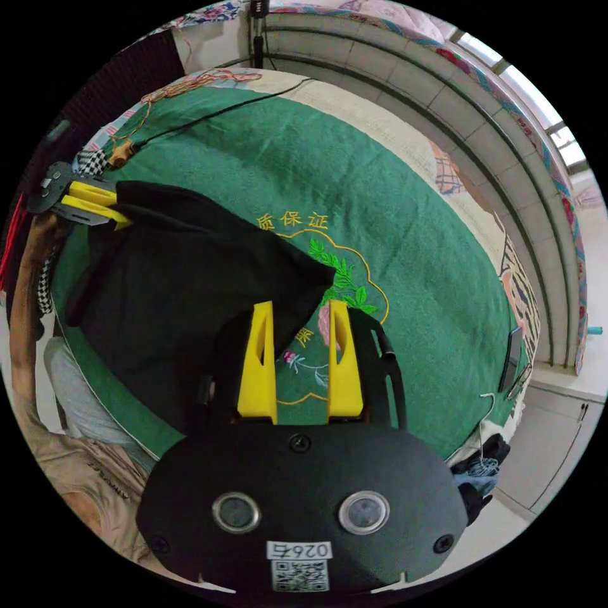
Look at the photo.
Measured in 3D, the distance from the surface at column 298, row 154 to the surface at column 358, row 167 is 10.3 cm.
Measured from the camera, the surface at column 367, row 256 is 25.0 cm away.
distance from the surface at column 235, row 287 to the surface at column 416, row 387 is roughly 33.0 cm
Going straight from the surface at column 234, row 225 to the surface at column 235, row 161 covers 13.4 cm.
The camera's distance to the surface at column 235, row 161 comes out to 22.9 cm.
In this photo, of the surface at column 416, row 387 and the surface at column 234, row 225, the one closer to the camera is the surface at column 234, row 225.
